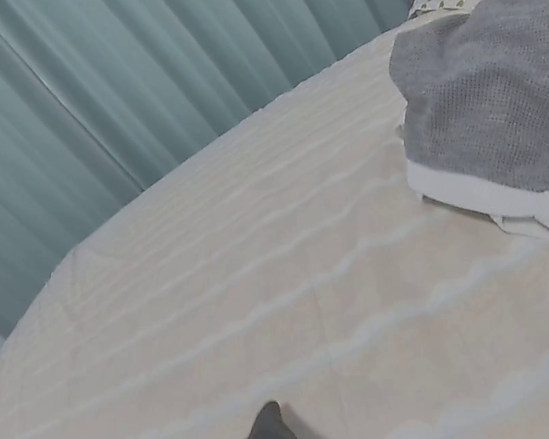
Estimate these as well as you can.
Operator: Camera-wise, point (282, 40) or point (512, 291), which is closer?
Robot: point (512, 291)
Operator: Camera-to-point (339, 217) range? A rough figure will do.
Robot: around 34 cm
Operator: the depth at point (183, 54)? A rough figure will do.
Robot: around 135 cm
